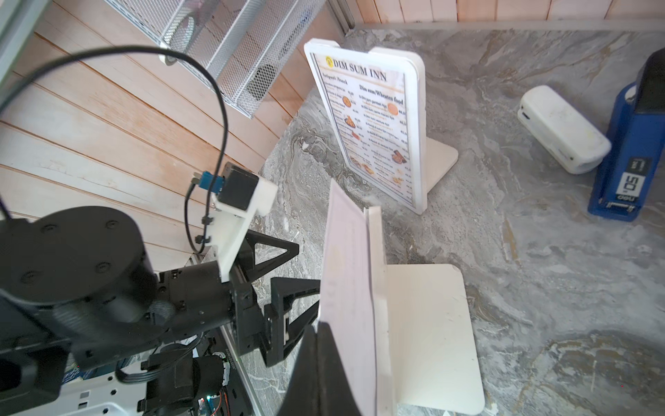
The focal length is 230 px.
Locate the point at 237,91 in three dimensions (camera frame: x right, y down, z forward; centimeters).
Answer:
(-15.7, -20.3, 44.7)

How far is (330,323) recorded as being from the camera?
97mm

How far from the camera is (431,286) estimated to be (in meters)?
0.311

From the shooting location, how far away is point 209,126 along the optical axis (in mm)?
544

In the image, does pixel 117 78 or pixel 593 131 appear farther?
pixel 117 78

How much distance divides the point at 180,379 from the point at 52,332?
0.279m

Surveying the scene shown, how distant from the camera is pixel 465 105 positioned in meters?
0.365

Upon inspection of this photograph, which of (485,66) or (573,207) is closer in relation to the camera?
(573,207)

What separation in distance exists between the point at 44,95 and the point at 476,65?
70.2 cm

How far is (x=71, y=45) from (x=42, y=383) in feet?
1.539

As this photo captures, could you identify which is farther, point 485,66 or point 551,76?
point 485,66

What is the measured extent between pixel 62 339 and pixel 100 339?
0.018 metres

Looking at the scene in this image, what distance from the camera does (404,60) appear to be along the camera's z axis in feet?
0.619

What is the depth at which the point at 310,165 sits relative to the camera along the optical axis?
0.521 metres

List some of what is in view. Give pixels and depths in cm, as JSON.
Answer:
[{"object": "white stapler", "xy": [565, 129], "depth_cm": 25.5}]

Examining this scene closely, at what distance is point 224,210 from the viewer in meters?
0.199

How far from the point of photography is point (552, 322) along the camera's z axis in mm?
242

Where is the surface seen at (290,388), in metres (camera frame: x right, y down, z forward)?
(-0.008, 0.047, 0.064)
